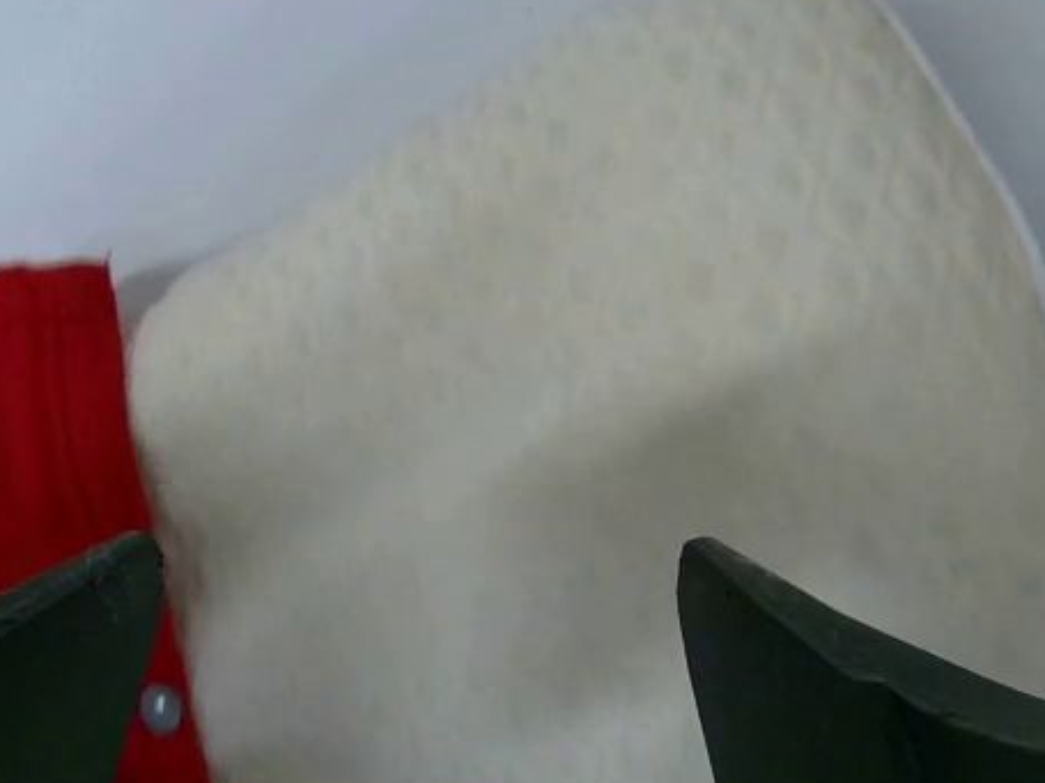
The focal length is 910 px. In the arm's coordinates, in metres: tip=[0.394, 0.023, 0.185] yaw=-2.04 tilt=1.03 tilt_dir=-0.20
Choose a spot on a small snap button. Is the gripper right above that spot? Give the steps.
Small snap button: at (164, 706)
Going straight down, the gripper lands at: (573, 549)
Gap right in the picture ≈ -0.122 m
Gap up in the picture ≈ -0.047 m
Picture right, in the arm's axes = (cos(yaw), sin(yaw)) = (cos(-2.04), sin(-2.04)) = (-0.452, -0.892)
Picture up, in the arm's axes = (-sin(yaw), cos(yaw)) = (0.892, -0.452)
Move = gap right × picture right + gap up × picture up = -0.122 × (-0.452, -0.892) + (-0.047) × (0.892, -0.452) = (0.013, 0.130) m
Goal = tip + move = (0.394, 0.023) + (0.013, 0.130) = (0.407, 0.153) m
Distance to move = √(0.013² + 0.130²) = 0.131 m
Lined up (within 0.02 m)? 0.131 ≥ 0.02, so no
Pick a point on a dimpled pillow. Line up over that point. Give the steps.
Dimpled pillow: at (616, 471)
Going straight down, the gripper lands at: (573, 549)
Gap right in the picture ≈ 0.011 m
Gap up in the picture ≈ 0.019 m
Picture right, in the arm's axes = (cos(yaw), sin(yaw)) = (cos(-2.04), sin(-2.04)) = (-0.452, -0.892)
Picture up, in the arm's axes = (-sin(yaw), cos(yaw)) = (0.892, -0.452)
Move = gap right × picture right + gap up × picture up = 0.011 × (-0.452, -0.892) + 0.019 × (0.892, -0.452) = (0.012, -0.018) m
Goal = tip + move = (0.394, 0.023) + (0.012, -0.018) = (0.406, 0.005) m
Distance to move = √(0.012² + (-0.018)²) = 0.022 m
Lined up before the move (within 0.02 m)? 0.022 ≥ 0.02, so no
